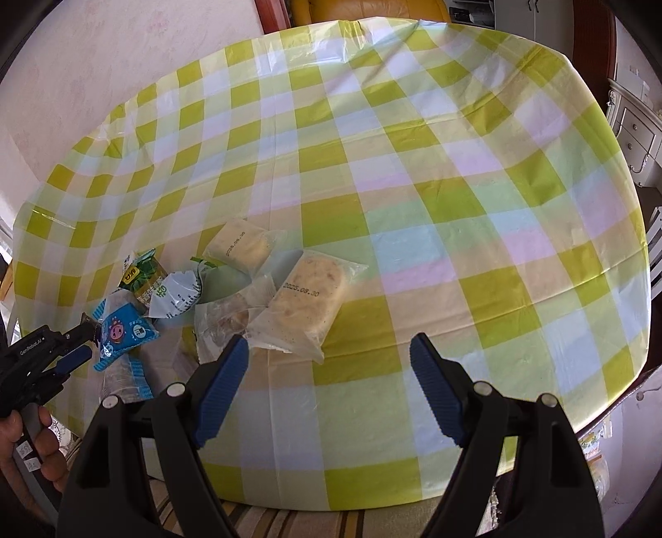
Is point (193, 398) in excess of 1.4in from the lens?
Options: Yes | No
Yes
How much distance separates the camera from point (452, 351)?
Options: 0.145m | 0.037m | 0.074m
0.145m
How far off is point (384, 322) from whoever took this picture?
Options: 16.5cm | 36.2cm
16.5cm
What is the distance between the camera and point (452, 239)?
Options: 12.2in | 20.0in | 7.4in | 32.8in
7.4in
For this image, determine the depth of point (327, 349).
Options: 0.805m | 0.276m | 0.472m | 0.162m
0.162m
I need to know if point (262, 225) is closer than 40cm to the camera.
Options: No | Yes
Yes
